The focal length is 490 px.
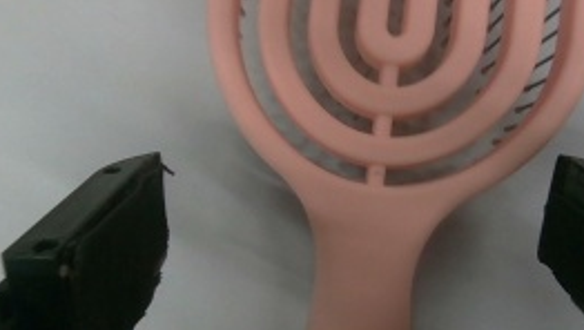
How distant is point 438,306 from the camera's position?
118mm

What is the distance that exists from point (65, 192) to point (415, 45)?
9.3 cm

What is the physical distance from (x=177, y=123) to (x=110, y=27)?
0.031 metres

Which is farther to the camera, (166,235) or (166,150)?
(166,150)

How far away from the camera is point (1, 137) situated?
0.126 metres

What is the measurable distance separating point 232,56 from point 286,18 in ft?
0.042

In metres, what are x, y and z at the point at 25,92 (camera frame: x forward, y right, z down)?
(0.127, -0.069, -0.019)

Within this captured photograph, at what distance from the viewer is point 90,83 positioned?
0.413 feet

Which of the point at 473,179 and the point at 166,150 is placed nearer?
the point at 473,179

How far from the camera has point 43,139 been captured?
0.412 ft

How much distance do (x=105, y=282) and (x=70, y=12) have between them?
87mm

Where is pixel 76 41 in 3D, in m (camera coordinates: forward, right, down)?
(0.127, -0.056, -0.032)

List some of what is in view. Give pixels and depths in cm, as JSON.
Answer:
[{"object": "brush handle", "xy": [359, 299], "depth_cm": 9.6}, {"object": "pink vented hairbrush", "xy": [391, 90], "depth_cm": 9.2}]

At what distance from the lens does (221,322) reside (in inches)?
4.75

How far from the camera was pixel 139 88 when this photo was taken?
125mm

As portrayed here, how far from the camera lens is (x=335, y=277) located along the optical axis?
0.098m

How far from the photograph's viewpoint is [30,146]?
126 millimetres

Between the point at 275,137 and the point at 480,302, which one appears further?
the point at 480,302
